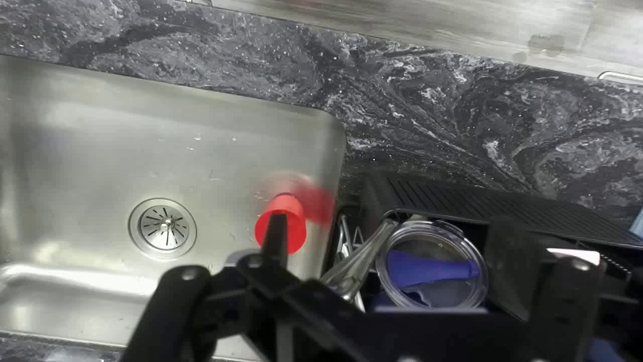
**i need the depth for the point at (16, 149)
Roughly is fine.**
23 in

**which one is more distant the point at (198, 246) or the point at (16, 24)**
the point at (198, 246)

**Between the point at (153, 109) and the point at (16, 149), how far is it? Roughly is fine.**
9 in

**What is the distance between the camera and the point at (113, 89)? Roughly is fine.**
22 in

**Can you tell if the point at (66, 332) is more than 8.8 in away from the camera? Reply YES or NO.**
YES

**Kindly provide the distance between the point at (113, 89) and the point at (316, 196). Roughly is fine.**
14 in

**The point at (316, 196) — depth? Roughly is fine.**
24 in

